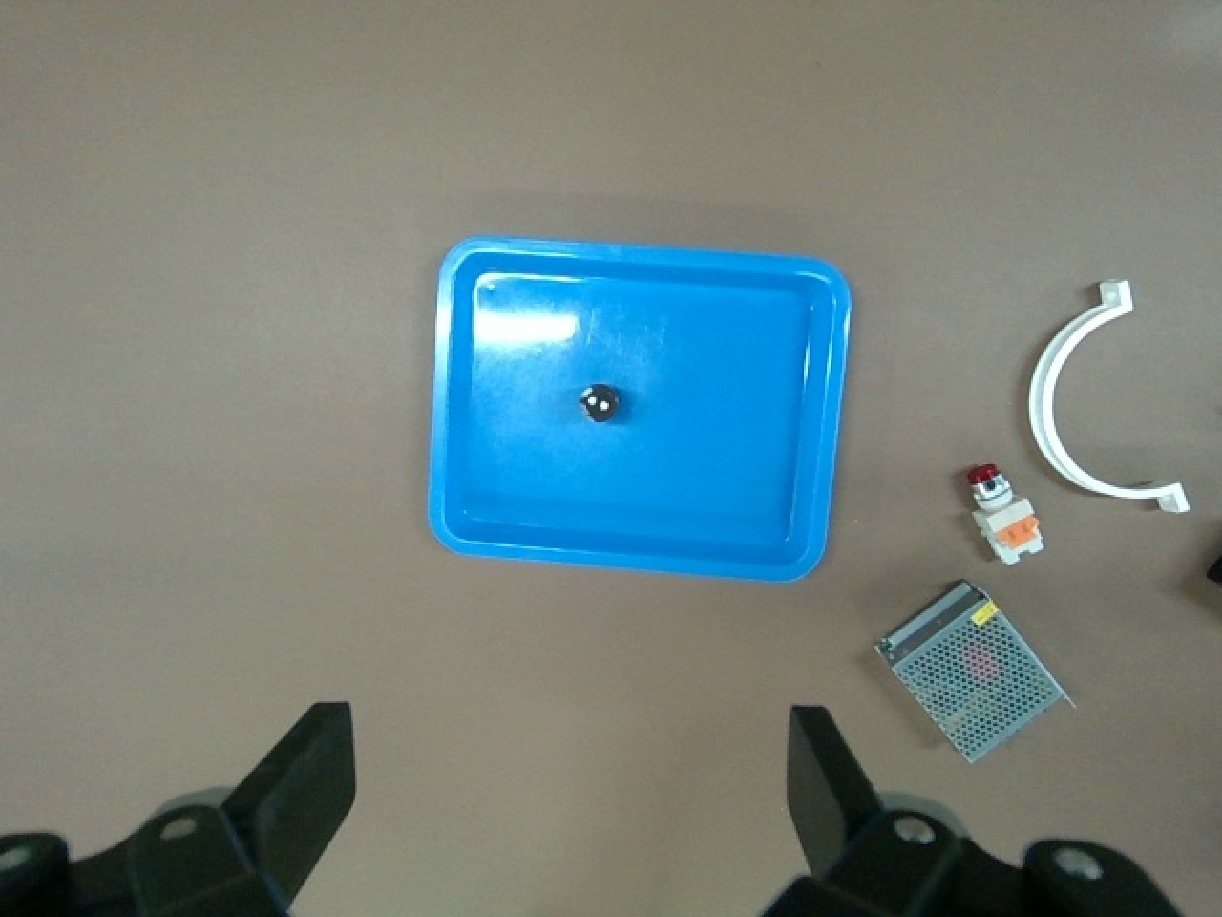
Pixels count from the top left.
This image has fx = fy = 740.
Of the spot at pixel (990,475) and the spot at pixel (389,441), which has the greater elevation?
the spot at pixel (990,475)
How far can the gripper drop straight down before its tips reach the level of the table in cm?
48.4 centimeters
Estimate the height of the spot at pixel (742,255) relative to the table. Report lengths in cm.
2.6 centimeters
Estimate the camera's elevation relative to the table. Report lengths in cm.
63.9 centimeters
